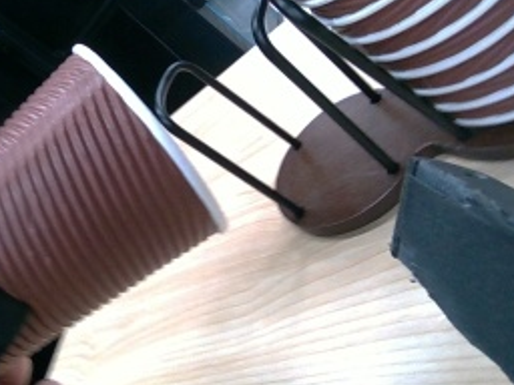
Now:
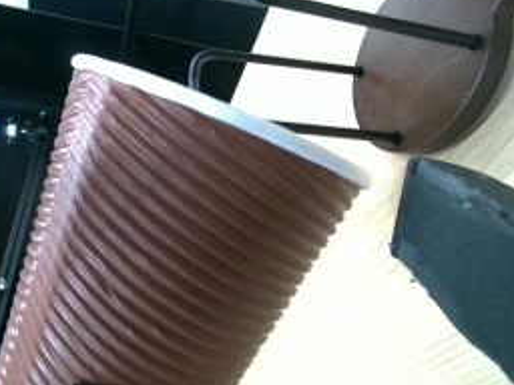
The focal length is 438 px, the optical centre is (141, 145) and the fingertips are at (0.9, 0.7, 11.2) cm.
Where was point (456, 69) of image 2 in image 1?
[370, 181]
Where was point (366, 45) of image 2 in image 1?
[313, 125]
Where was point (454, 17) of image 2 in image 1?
[388, 140]
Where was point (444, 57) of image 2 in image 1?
[366, 167]
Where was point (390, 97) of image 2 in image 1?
[310, 177]
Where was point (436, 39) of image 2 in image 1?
[368, 149]
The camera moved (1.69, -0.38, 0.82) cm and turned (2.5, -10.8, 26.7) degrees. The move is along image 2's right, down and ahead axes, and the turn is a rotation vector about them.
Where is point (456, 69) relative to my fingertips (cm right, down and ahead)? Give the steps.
In image 1: (370, 181)
Lens distortion: small, but the shift is too small to rely on once the turn is undone
Depth ≈ 21.3 cm
Right of the camera ≈ 15.5 cm
Down from the camera ≈ -3.8 cm
From the fingertips = (right, down, depth) − fingertips = (15.5, -3.8, 21.3) − (0.9, 0.7, 11.2) = (14.6, -4.5, 10.1) cm
Between the fingers? no
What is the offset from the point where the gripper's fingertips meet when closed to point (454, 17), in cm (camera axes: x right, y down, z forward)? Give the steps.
In image 1: (388, 140)
Lens distortion: small, but the shift is too small to rely on once the turn is undone
Depth ≈ 22.0 cm
Right of the camera ≈ 15.9 cm
Down from the camera ≈ -6.6 cm
From the fingertips = (right, down, depth) − fingertips = (15.9, -6.6, 22.0) − (0.9, 0.7, 11.2) = (15.0, -7.3, 10.8) cm
Between the fingers? no
